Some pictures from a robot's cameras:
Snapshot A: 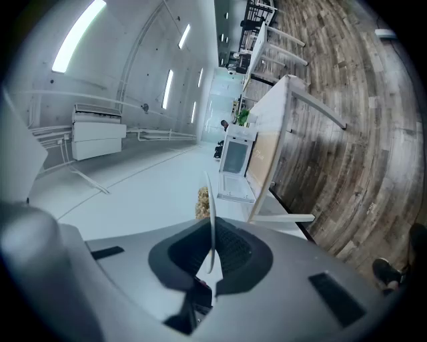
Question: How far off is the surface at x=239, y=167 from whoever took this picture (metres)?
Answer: 0.93m.

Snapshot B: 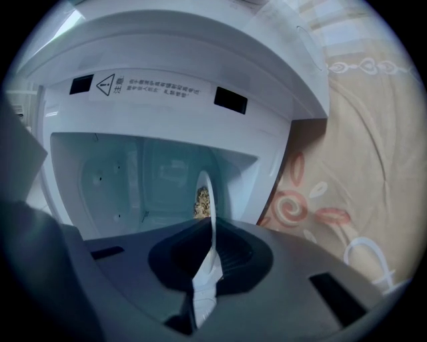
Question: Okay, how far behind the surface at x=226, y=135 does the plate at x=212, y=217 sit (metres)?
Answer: 0.04m.

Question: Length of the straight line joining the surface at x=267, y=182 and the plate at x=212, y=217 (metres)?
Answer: 0.07m.

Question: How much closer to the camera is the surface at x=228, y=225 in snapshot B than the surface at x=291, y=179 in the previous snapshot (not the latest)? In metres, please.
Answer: 1.07m.

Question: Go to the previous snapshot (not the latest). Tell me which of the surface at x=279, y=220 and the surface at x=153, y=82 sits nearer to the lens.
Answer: The surface at x=279, y=220.

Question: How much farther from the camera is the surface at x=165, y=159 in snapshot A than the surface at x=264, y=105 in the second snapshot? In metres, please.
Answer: 2.09m.

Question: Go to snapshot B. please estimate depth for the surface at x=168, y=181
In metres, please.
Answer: 0.30m.

